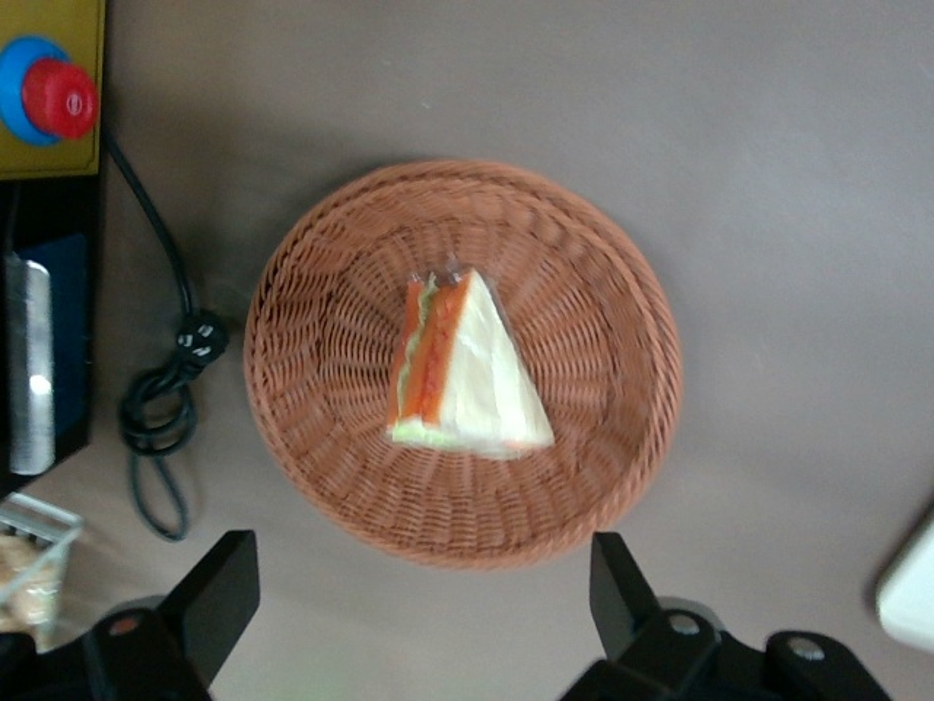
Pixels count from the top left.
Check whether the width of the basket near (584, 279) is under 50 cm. Yes
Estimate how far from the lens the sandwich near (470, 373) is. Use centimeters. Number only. 32.6
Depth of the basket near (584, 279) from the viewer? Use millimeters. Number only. 386
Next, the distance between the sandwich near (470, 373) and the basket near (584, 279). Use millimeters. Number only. 116
